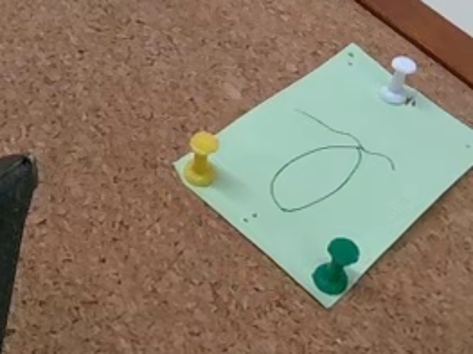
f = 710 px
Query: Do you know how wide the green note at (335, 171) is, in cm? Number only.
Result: 4.9
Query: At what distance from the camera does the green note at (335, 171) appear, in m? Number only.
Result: 0.178
